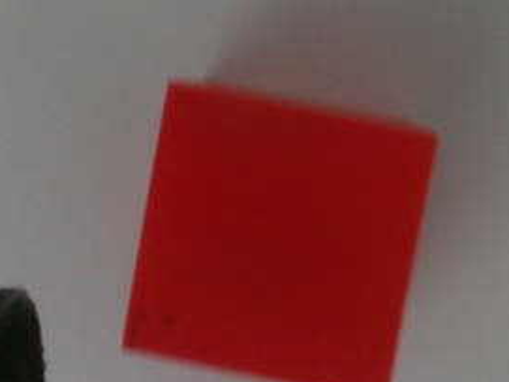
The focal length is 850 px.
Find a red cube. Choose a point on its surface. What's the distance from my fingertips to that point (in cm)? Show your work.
Where the fingertips would meet: pixel (299, 351), depth ~ 11.9 cm
Red cube: pixel (286, 194), depth ~ 15.0 cm
Forward = object depth - fingertip depth = 15.0 - 11.9 = 3.1 cm
Right of the fingertips ~ 0.0 cm
Down from the fingertips ~ -1.9 cm
Total distance = sqrt(forward**2 + right**2 + down**2) = sqrt(3.1**2 + 0.0**2 + (-1.9)**2) = 3.6 cm
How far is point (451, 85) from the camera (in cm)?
19.9
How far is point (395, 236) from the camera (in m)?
0.153
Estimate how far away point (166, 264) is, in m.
0.153
